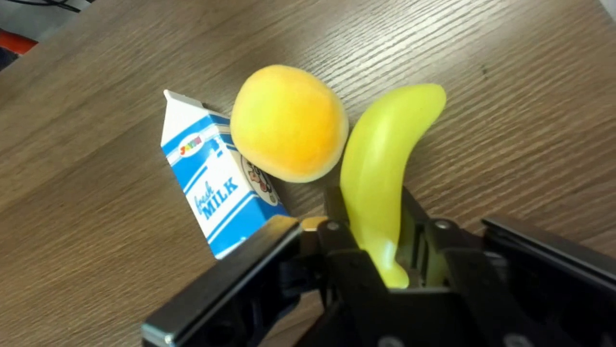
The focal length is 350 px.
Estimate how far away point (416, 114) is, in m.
0.160
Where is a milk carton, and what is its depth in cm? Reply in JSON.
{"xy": [234, 201], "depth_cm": 19.9}
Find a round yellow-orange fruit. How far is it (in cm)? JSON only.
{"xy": [289, 121], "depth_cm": 17.6}
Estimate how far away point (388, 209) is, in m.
0.155
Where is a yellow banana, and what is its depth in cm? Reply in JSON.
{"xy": [396, 119], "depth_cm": 15.7}
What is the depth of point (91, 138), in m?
0.275
